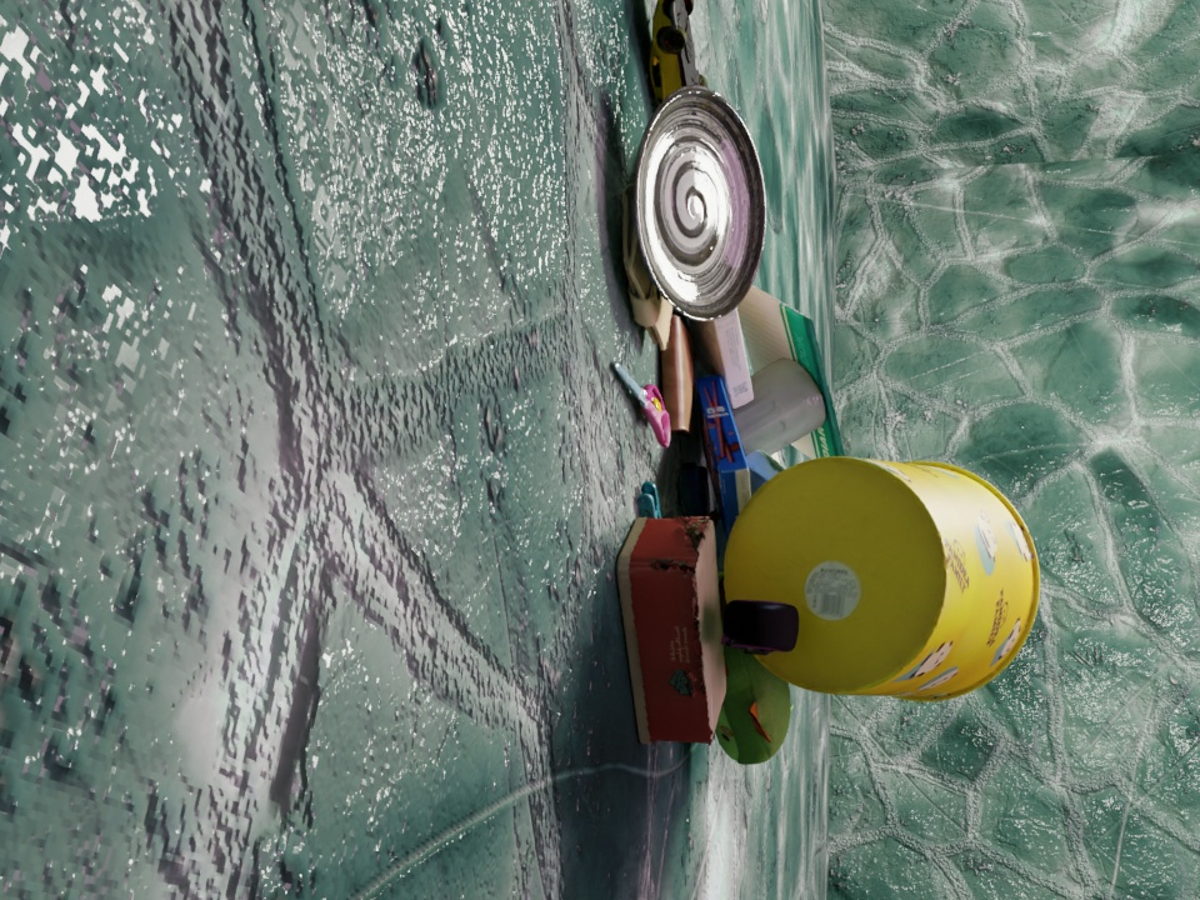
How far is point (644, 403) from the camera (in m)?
0.88
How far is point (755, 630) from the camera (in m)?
0.84
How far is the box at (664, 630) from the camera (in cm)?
89.1
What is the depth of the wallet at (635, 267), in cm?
90.4
